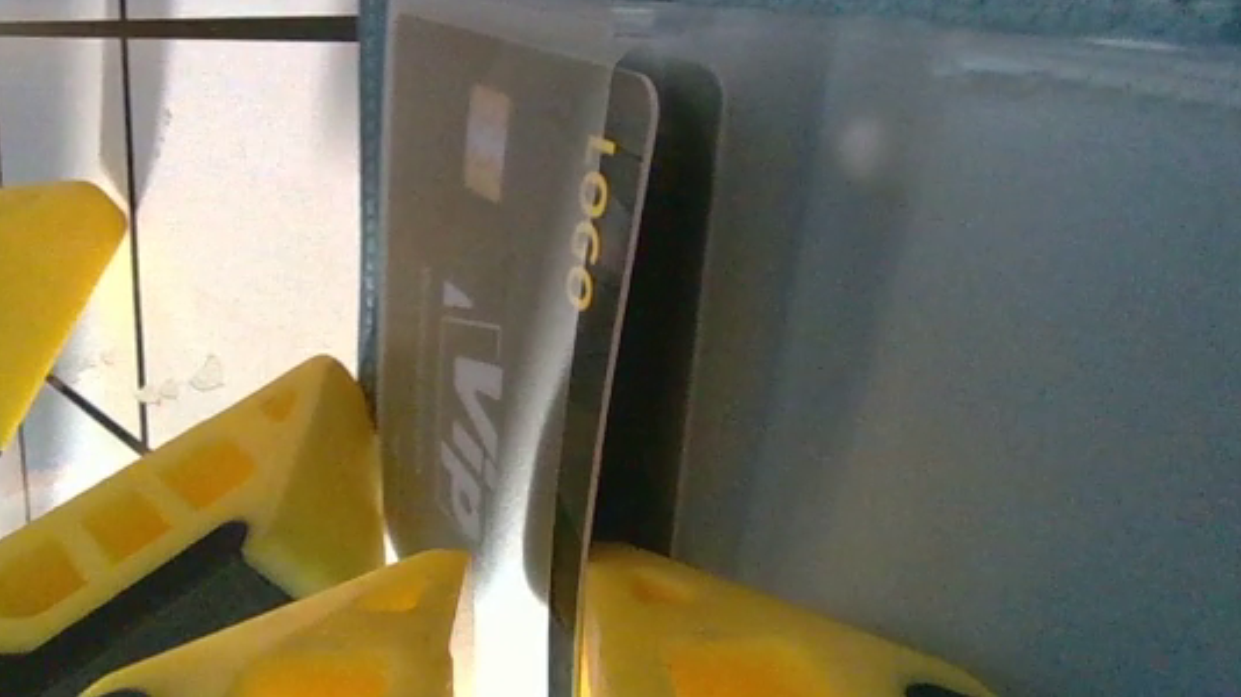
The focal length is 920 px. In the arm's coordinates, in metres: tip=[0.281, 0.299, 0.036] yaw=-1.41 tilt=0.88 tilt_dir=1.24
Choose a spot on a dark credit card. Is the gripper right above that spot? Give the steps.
Dark credit card: pixel (512, 296)
Spot straight below the gripper: (533, 588)
Offset right in the image ≈ -0.002 m
Offset up in the image ≈ 0.030 m
Image right, in the arm's axes = (cos(yaw), sin(yaw)) = (cos(-1.41), sin(-1.41)) = (0.160, -0.987)
Image up, in the arm's axes = (-sin(yaw), cos(yaw)) = (0.987, 0.160)
Move = offset right * image right + offset up * image up = -0.002 * (0.160, -0.987) + 0.030 * (0.987, 0.160) = (0.029, 0.007) m
Target = tip + move = (0.281, 0.299) + (0.029, 0.007) = (0.310, 0.306) m
Length of the move = sqrt(0.029^2 + 0.007^2) = 0.030 m
Lined up (within 0.02 m)? 0.030 >= 0.02, so no
